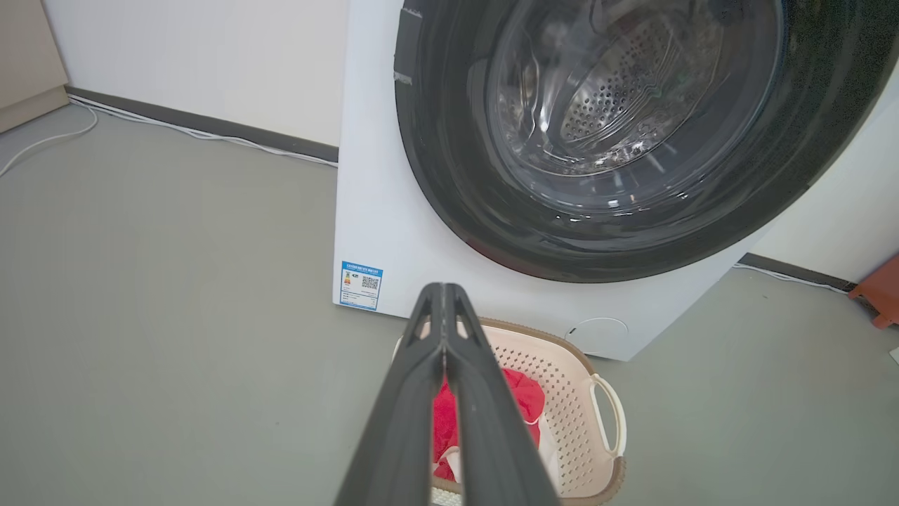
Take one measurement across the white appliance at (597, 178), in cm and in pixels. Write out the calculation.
Real span ≈ 59.7 cm
Edge pixels: (338, 176), (812, 181)
Span in pixels = √((812 − 338)² + (181 − 176)²) = 474 px
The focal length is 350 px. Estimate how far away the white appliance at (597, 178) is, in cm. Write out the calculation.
Depth = focal length × real span ÷ span in pixels = 350 × 59.7 ÷ 474 = 44.1 cm
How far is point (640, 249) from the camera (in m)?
0.485
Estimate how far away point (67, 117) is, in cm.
83.4
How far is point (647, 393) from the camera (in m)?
0.696
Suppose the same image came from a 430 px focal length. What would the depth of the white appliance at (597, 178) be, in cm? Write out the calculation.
Depth = focal length × real span ÷ span in pixels = 430 × 59.7 ÷ 474 = 54.2 cm
